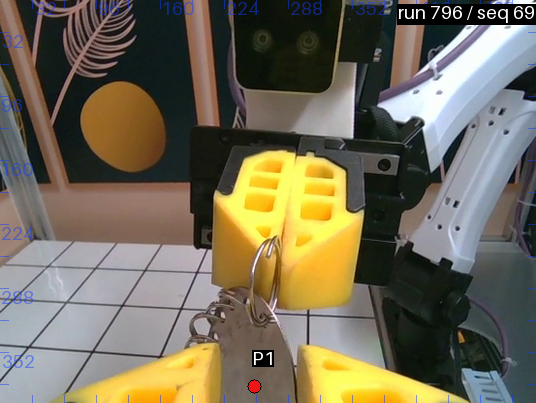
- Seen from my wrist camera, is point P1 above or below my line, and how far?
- 2.3 cm down
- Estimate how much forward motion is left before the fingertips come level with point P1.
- 1.3 cm
